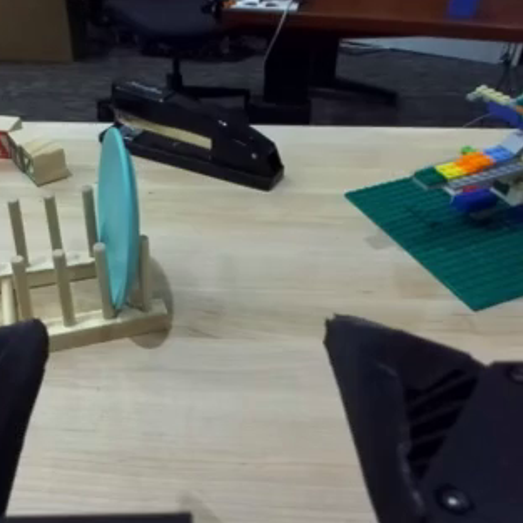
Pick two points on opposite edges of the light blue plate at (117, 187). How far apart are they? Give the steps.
Physical size: about 10.7 cm
Opposite edges: (117, 129), (117, 308)
Size in pixels = 308 - 129 = 179 px
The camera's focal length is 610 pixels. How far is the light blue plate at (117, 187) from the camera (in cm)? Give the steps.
Distance = focal length * physical size / size in pixels = 610 * 10.7 / 179 = 36.5 cm
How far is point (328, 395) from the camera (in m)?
0.36
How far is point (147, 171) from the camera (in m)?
0.57
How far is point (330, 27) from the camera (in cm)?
124.2
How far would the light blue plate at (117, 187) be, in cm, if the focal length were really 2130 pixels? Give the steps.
Distance = focal length * physical size / size in pixels = 2130 * 10.7 / 179 = 127.3 cm
